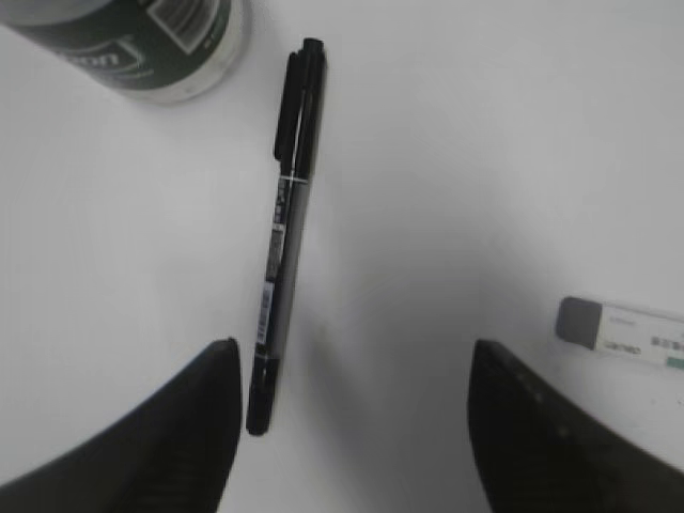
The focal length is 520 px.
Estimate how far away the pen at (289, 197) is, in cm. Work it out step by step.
Physical span ≈ 14.0 cm
Edge pixels: (260, 435), (309, 38)
Span in the image = sqrt((309 - 260)^2 + (435 - 38)^2) = 400 px
Distance = focal length * physical span / span in the image = 520 * 14.0 / 400 = 18.2 cm
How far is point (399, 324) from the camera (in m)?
0.19
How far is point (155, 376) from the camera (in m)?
0.19
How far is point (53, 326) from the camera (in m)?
0.19
